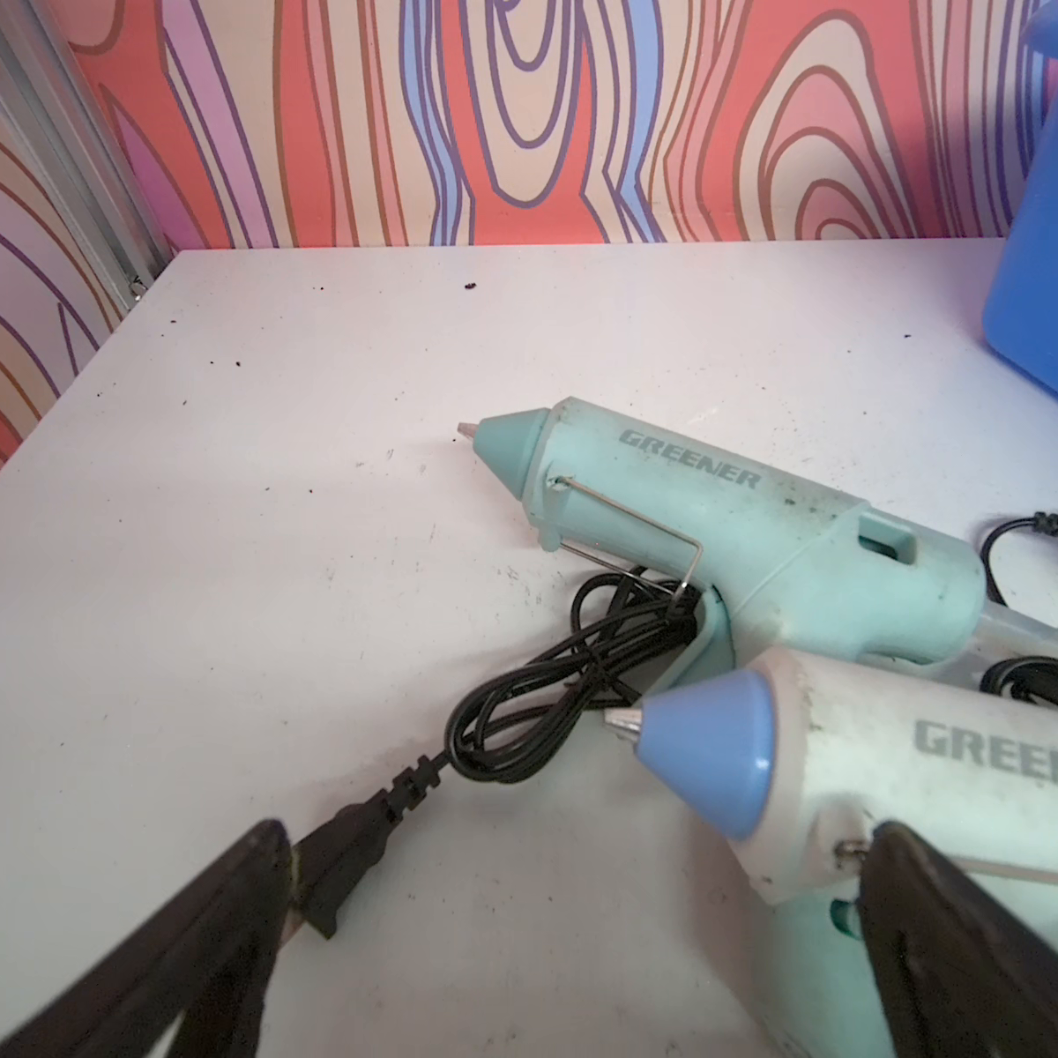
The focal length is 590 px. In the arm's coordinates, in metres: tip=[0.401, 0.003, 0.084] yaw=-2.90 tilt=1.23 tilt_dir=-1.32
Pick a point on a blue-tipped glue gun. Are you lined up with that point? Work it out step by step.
Blue-tipped glue gun: at (1008, 805)
Going straight down, the gripper lands at: (578, 949)
Gap right in the picture ≈ 0.076 m
Gap up in the picture ≈ 0.008 m
Picture right, in the arm's axes = (cos(yaw), sin(yaw)) = (cos(-2.90), sin(-2.90)) = (-0.971, -0.239)
Picture up, in the arm's axes = (-sin(yaw), cos(yaw)) = (0.239, -0.971)
Move = gap right * picture right + gap up * picture up = 0.076 * (-0.971, -0.239) + 0.008 * (0.239, -0.971) = (-0.072, -0.026) m
New position = tip + move = (0.401, 0.003) + (-0.072, -0.026) = (0.329, -0.023) m
Length of the move = sqrt((-0.072)^2 + (-0.026)^2) = 0.077 m
Lined up (within 0.02 m)? 0.077 >= 0.02, so no
